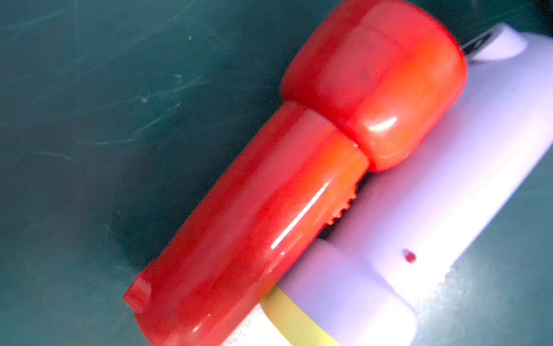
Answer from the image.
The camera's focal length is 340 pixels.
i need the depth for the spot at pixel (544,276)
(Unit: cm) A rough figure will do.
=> approx. 19 centimeters
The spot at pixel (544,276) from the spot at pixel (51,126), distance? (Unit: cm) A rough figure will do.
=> approx. 22 centimeters
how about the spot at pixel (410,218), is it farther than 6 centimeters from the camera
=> yep
